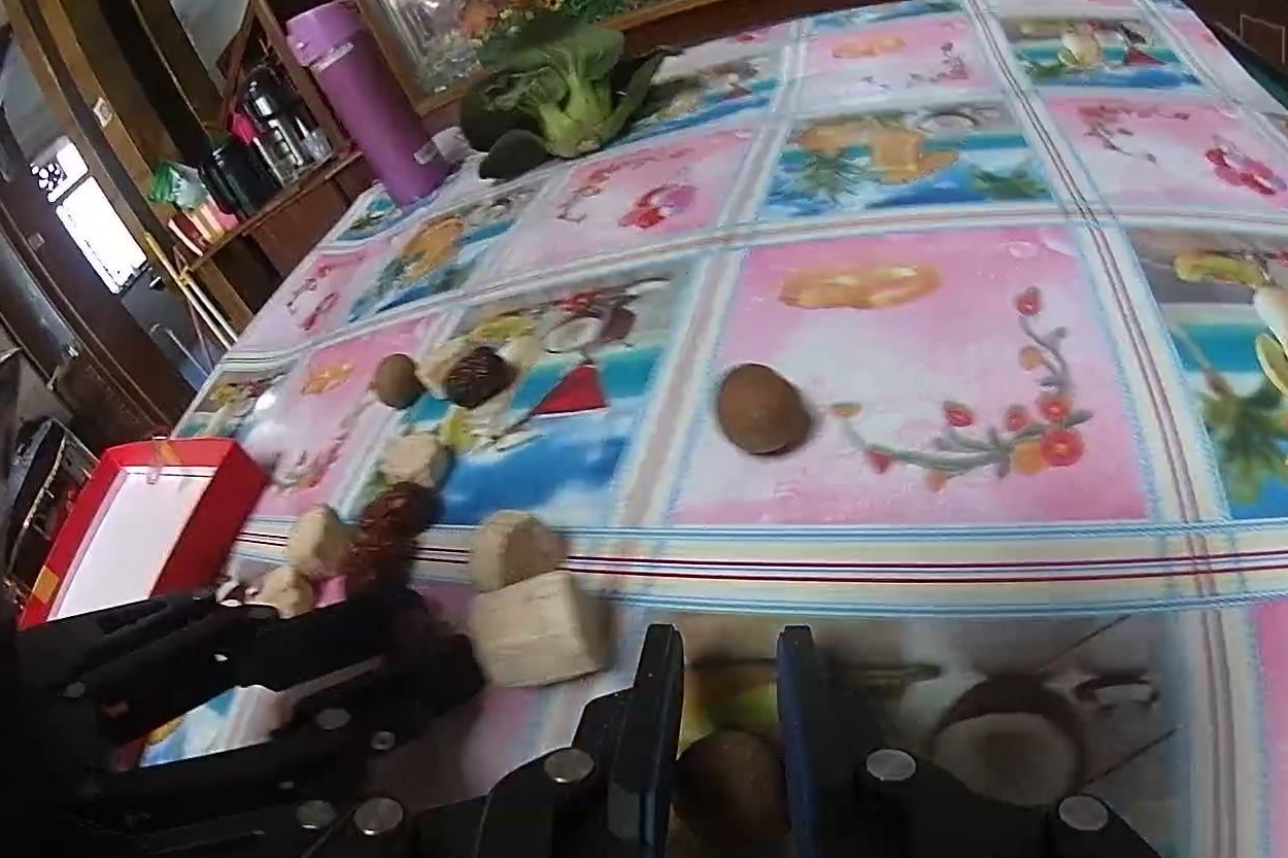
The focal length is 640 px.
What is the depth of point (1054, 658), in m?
0.115
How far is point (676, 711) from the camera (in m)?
0.099
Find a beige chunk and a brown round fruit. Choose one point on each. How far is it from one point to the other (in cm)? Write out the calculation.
Beige chunk: pixel (538, 630), depth ≈ 13.1 cm
Brown round fruit: pixel (761, 408), depth ≈ 15.8 cm
Gap in the image plane ≈ 7.1 cm
Depth gap = 15.8 - 13.1 = 2.7 cm
Straight-line distance = sqrt(gap in the image plane^2 + depth gap^2) = sqrt(7.1^2 + 2.7^2) = 7.6 cm
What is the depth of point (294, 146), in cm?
130.7
